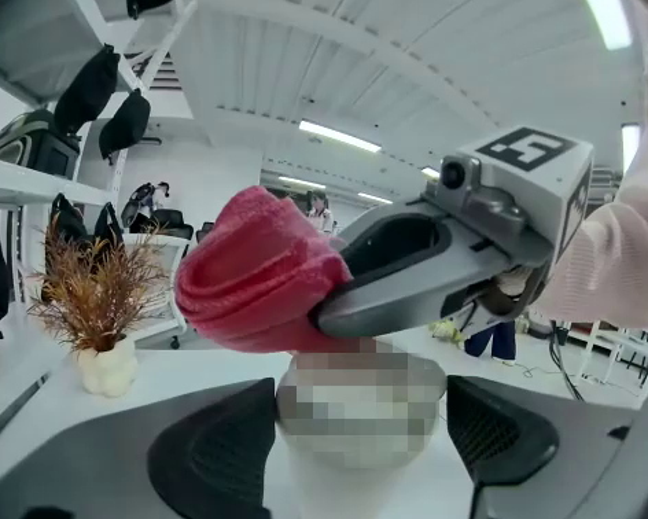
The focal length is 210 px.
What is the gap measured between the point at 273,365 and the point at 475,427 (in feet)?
1.401

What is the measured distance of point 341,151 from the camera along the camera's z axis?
397.4cm

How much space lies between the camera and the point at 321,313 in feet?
0.345

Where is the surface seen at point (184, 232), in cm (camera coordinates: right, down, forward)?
(-139.8, -28.4, 195.4)

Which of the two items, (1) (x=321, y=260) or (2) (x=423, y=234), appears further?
(2) (x=423, y=234)

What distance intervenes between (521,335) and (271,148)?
5.796m

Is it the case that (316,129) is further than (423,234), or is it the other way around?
(316,129)

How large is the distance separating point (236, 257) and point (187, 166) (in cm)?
487.4

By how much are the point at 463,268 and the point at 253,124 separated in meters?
4.029

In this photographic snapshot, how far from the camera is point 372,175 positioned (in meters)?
4.917

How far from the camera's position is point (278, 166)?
16.340 ft

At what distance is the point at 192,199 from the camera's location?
3860mm

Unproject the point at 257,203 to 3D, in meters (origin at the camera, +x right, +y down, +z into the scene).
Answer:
(-0.036, -0.030, 0.110)

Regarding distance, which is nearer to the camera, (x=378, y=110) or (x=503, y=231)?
(x=503, y=231)

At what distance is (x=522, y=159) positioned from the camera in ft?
0.311

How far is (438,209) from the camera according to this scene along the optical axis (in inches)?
5.16

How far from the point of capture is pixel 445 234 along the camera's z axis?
11.3cm
